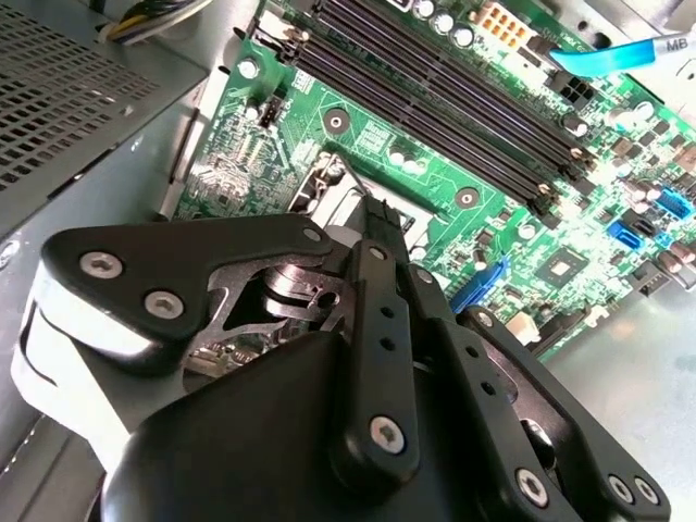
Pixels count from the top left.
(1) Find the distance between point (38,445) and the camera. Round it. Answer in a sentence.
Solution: Seen from the camera, point (38,445) lies at a depth of 19 centimetres.
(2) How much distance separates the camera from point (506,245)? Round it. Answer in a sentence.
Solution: The range from the camera to point (506,245) is 23 centimetres.
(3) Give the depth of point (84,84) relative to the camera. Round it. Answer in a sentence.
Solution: From the viewpoint of this photo, point (84,84) is 13 centimetres away.
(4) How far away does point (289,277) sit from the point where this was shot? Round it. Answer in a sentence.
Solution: Point (289,277) has a depth from the camera of 11 centimetres.
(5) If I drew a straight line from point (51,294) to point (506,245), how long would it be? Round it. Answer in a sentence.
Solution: Measured in 3D, the distance from point (51,294) to point (506,245) is 21 centimetres.
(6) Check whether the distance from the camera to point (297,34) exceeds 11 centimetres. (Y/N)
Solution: Y.
